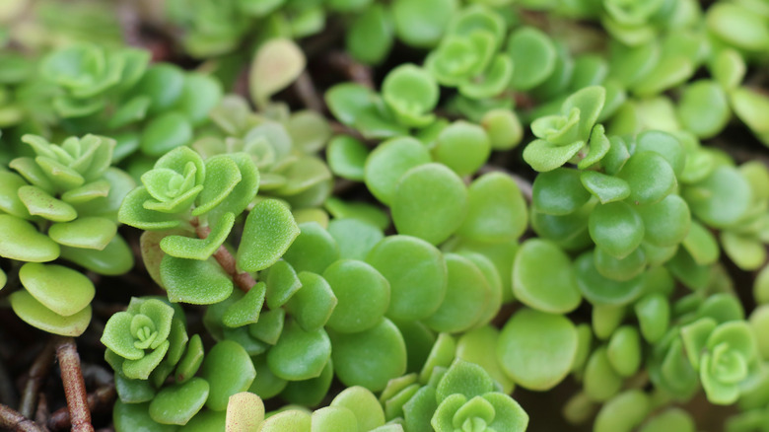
Tell me the distance between the camera and the green leaf near (x=410, y=275).
The distance between the lens and the green leaf near (x=410, y=275) is 12.8 centimetres.
What is the direct line distance between the fleshy leaf near (x=194, y=280) and the green leaf near (x=410, y=275)?
The distance from the fleshy leaf near (x=194, y=280) to the green leaf near (x=410, y=275) is 3.0 centimetres.
Next, the distance between the small rosette of leaves near (x=275, y=149) and the leaf rosette near (x=142, y=337).
A straight line from the small rosette of leaves near (x=275, y=149) to the leaf rosette near (x=142, y=337) would be 4.0 centimetres long.
The small rosette of leaves near (x=275, y=149) or the fleshy leaf near (x=194, y=280), which one's closer?
The nearer to the camera, of the fleshy leaf near (x=194, y=280) and the small rosette of leaves near (x=275, y=149), is the fleshy leaf.
Which one is farther, camera-wise: the spot at (x=476, y=25) or the rounded leaf near (x=537, y=348)?
Out of the spot at (x=476, y=25) and the rounded leaf near (x=537, y=348), the one further from the camera is the spot at (x=476, y=25).
